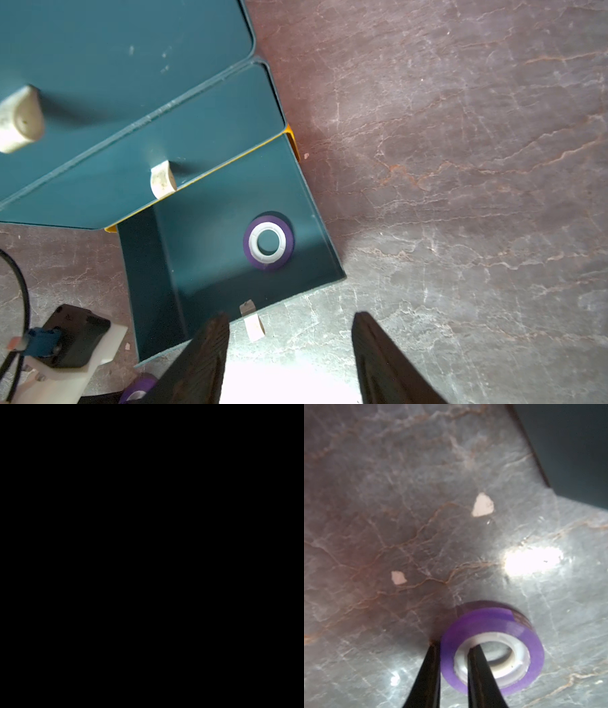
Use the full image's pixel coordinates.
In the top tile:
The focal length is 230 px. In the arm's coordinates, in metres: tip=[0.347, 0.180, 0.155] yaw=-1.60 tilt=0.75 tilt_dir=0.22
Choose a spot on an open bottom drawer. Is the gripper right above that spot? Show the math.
Open bottom drawer: pixel (194, 273)
Where the gripper would land: (319, 289)
Gap right in the image ~ -0.137 m
Gap up in the image ~ 0.012 m
Image right, in the arm's axes = (cos(yaw), sin(yaw)) = (cos(-1.60), sin(-1.60)) = (-0.029, -1.000)
Image up, in the arm's axes = (-sin(yaw), cos(yaw)) = (1.000, -0.029)
Move = gap right * image right + gap up * image up = -0.137 * (-0.029, -1.000) + 0.012 * (1.000, -0.029) = (0.016, 0.137) m
New position = tip + move = (0.347, 0.180) + (0.016, 0.137) = (0.363, 0.317) m
Length of the move = sqrt(0.016**2 + 0.137**2) = 0.138 m
Lined up (within 0.02 m)? 0.138 >= 0.02, so no
